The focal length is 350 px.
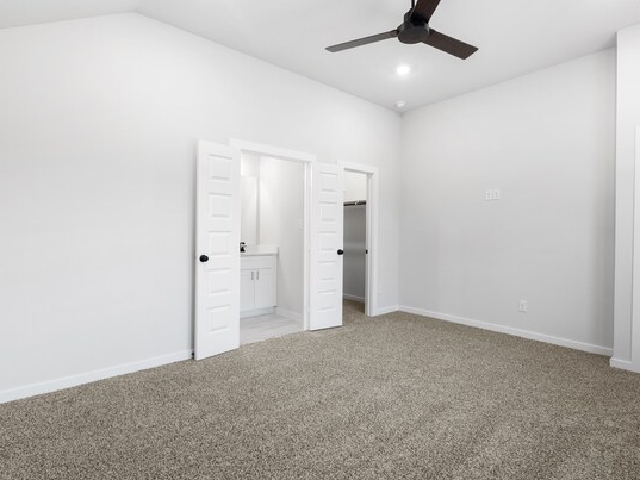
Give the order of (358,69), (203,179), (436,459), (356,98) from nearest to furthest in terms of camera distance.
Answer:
1. (436,459)
2. (203,179)
3. (358,69)
4. (356,98)

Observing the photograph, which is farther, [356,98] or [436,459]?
[356,98]

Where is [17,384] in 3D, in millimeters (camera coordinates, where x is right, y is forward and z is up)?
(-2094, 2537, -999)

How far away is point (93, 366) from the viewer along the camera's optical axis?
2.81 m

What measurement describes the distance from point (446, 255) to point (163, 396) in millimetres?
3590

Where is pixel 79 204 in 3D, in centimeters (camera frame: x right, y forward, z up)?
(-182, 273, 27)

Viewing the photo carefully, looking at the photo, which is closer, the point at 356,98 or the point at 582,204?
the point at 582,204

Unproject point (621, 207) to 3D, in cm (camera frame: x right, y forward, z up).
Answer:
(266, 291, 28)

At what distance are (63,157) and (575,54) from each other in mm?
4682

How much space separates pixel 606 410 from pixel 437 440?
4.15 feet

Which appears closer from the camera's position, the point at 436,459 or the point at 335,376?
the point at 436,459

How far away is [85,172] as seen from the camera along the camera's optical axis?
108 inches

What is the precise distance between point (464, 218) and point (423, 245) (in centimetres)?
70

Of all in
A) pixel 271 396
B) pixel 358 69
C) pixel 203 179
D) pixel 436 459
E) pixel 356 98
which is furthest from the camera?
pixel 356 98

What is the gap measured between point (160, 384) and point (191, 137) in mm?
2120

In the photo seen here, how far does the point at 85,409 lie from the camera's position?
2366mm

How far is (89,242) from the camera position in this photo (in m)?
2.77

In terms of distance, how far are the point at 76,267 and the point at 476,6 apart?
12.1ft

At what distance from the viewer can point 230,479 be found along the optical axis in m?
1.66

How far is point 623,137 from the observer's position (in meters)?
2.90

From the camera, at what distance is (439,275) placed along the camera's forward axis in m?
4.66

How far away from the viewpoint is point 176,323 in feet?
10.5

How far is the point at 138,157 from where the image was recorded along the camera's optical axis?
118 inches
